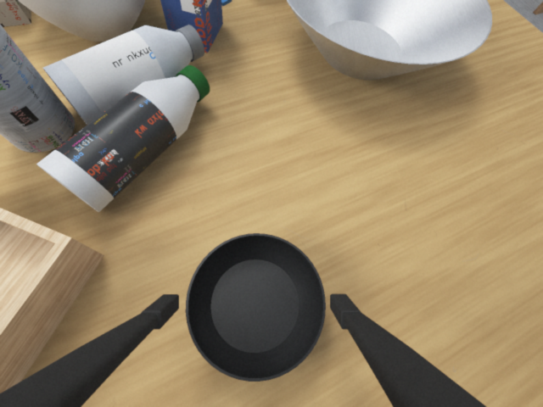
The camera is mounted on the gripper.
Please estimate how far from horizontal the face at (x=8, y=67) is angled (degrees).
90
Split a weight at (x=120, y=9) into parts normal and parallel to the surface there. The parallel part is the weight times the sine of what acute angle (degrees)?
67
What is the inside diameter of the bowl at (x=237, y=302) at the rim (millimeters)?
88
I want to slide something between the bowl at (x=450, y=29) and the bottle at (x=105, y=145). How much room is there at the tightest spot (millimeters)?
99
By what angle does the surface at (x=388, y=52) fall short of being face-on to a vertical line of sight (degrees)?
0
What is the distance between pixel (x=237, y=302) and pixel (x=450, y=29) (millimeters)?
360
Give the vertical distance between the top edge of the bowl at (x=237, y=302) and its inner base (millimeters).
26
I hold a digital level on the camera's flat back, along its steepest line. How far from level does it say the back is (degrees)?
25
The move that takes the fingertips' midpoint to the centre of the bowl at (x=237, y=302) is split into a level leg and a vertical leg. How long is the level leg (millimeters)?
5
